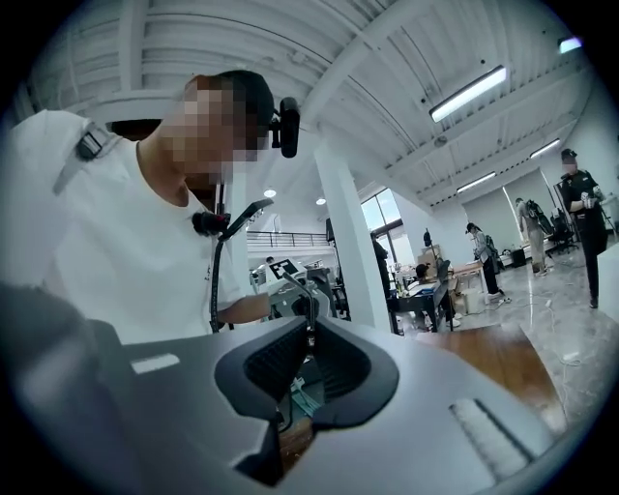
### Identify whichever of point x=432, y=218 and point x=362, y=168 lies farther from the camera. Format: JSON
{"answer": "point x=432, y=218"}

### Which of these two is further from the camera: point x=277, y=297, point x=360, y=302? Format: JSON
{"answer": "point x=360, y=302"}

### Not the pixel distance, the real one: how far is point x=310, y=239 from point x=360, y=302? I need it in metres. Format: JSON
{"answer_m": 6.50}

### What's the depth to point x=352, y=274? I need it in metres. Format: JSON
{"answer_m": 1.16}

